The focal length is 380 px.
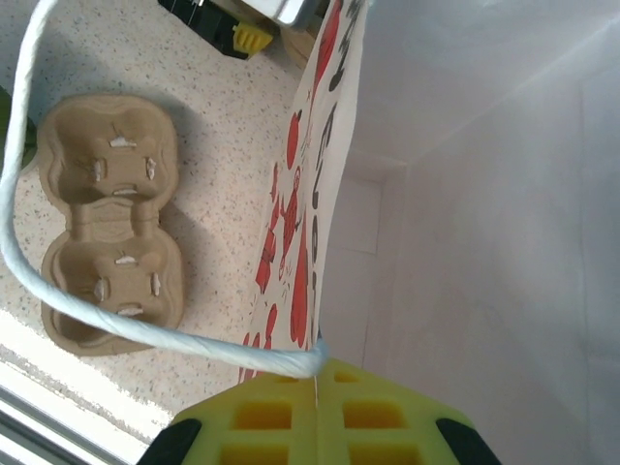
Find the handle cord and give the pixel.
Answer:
[58,292]

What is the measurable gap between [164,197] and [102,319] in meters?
0.26

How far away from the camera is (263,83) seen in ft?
1.28

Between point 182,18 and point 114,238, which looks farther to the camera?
point 114,238

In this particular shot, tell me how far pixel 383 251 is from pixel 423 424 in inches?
12.02

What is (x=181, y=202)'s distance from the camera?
0.36 metres

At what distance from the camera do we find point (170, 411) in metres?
0.33

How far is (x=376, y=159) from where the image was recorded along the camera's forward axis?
34.7 cm

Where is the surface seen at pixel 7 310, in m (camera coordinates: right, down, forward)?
(-0.257, 0.063, 0.317)

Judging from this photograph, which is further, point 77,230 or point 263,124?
point 263,124

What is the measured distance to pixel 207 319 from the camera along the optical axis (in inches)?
13.78

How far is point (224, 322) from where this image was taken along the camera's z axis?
0.35m

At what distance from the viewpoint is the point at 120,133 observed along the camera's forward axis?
342 mm

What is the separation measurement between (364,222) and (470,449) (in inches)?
12.87

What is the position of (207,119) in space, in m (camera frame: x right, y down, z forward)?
(-0.102, -0.115, 0.374)

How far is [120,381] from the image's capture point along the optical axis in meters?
0.33

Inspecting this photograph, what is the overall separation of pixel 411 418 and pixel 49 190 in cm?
32.9

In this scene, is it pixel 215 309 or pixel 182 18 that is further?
pixel 215 309
